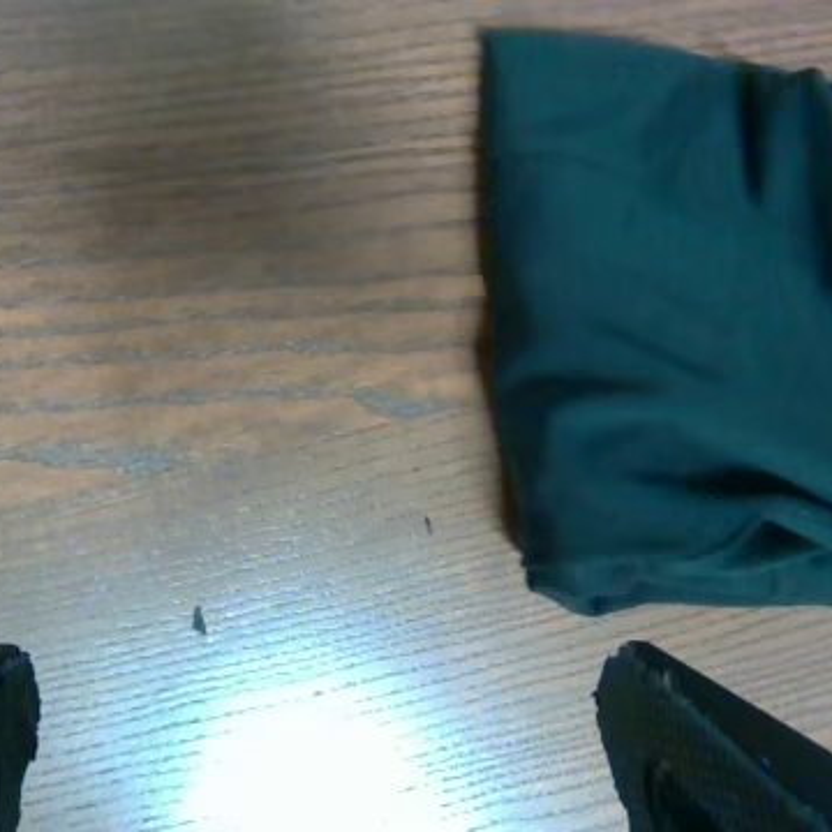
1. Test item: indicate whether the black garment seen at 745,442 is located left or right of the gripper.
right
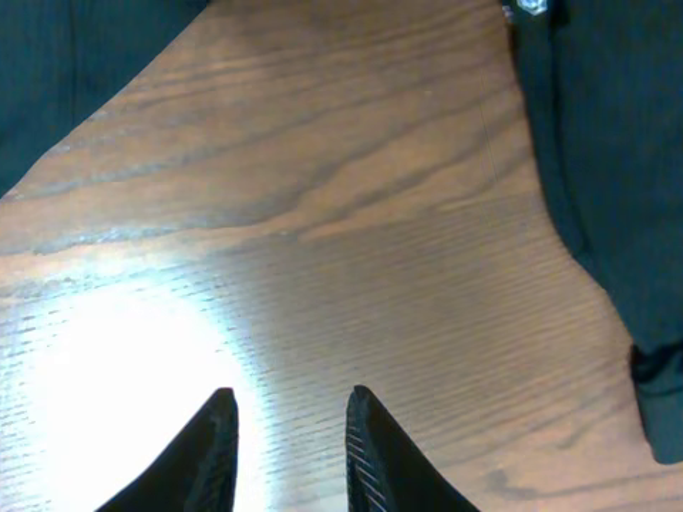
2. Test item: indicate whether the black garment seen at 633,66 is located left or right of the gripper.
right
